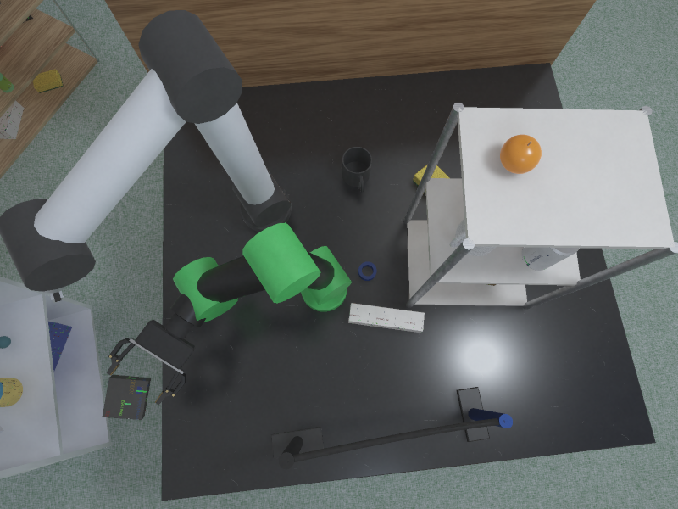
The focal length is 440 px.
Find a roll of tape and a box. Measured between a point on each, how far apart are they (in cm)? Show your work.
Roll of tape: at (371, 266), depth ≈ 121.3 cm
Box: at (386, 317), depth ≈ 115.3 cm
Gap across the image ≈ 13.5 cm
Depth gap = 121.3 - 115.3 = 6.0 cm
Straight-line distance = √(gap across the image² + depth gap²) = √(13.5² + 6.0²) = 14.8 cm
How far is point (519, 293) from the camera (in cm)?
120.3
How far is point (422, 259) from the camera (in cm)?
122.6
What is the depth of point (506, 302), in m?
1.196
